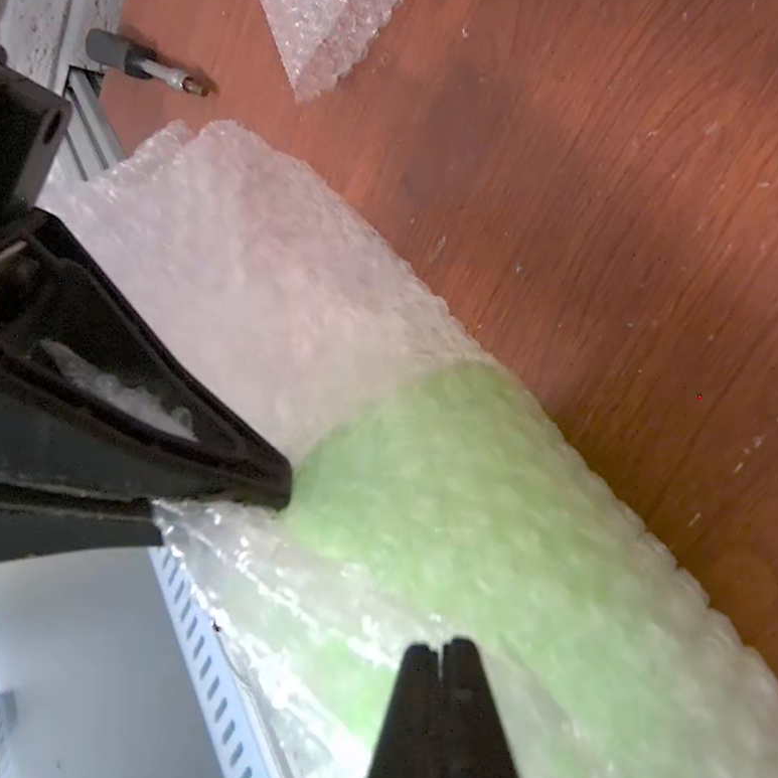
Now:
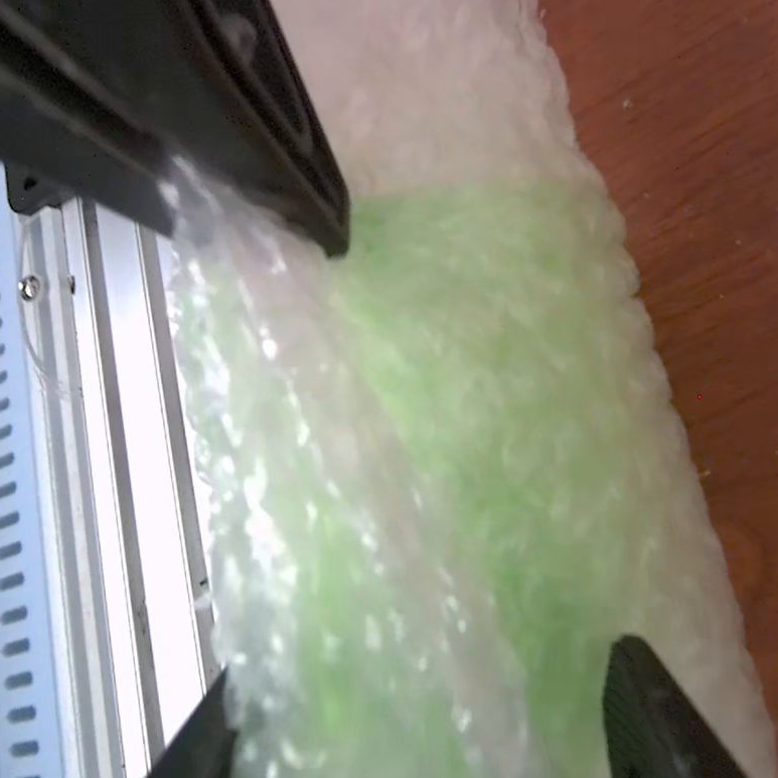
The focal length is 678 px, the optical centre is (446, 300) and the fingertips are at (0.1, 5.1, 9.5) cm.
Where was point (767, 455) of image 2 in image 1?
[730, 477]
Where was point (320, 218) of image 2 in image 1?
[260, 490]
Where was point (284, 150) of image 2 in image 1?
[226, 461]
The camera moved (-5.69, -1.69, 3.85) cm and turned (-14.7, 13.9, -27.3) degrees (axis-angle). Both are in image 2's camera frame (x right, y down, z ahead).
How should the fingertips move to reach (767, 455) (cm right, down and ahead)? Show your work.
Same point in image 1: (730, 477)
Lens distortion: small
With the camera's turn undone = (730, 477) rotated by (14.7, -13.9, 27.3) degrees = (487, 362)
Parallax in x = 487 − 767 = -280 px
Pixels from centre = 487 − 446 = 41 px
Depth = (focal length × move right − pixels from centre × move ahead) ÷ parallax = (678 × (-5.69) − 41 × 3.85) ÷ (-280) = (-3857.82 − 157.85) ÷ (-280) = -4015.67 ÷ (-280) = 14.3 cm
Right of the camera ≈ 6.8 cm
Down from the camera ≈ 3.1 cm
Offset = (right, down, depth) − fingertips = (6.8, 3.1, 14.3) − (0.1, 5.1, 9.5) = (6.7, -2.0, 4.8) cm
If I closed now, would that point be between the fingertips? no
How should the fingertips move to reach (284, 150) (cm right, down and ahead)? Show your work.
Same point in image 1: (226, 461)
Lens distortion: small
With the camera's turn undone = (226, 461) rotated by (14.7, -13.9, 27.3) degrees = (18, 125)
Parallax in x = 18 − 284 = -266 px
Pixels from centre = 18 − 446 = -428 px
Depth = (focal length × move right − pixels from centre × move ahead) ÷ parallax = (678 × (-5.69) − (-428) × 3.85) ÷ (-266) = (-3857.82 − (-1647.8)) ÷ (-266) = -2210.02 ÷ (-266) = 8.3 cm
Right of the camera = (x − centre x) × depth ÷ focal length = (284 − 446) × 8.3 ÷ 678 = -2.0 cm
Down from the camera = (y − centre y) × depth ÷ focal length = (150 − 300) × 8.3 ÷ 678 = -1.8 cm
Offset = (right, down, depth) − fingertips = (-2.0, -1.8, 8.3) − (0.1, 5.1, 9.5) = (-2.1, -6.9, -1.2) cm
If I closed now, would that point be between the fingertips? no
